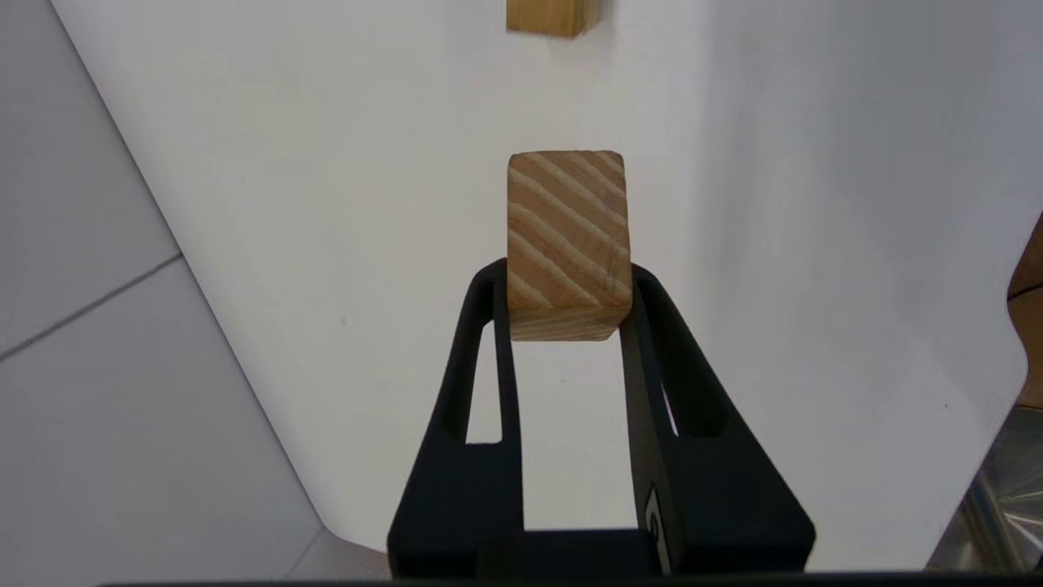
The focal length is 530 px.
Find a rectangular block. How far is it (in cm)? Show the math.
Pixel: (568, 236)
Endpoints: (569, 151), (569, 341)
Size in pixels = 341 - 151 = 190 px
True size: about 4.3 cm
Distance from the camera = focal length * true size / size in pixels = 530 * 4.3 / 190 = 12.0 cm
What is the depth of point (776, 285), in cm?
28.9
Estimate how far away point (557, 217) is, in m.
0.11
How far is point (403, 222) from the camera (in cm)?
35.8
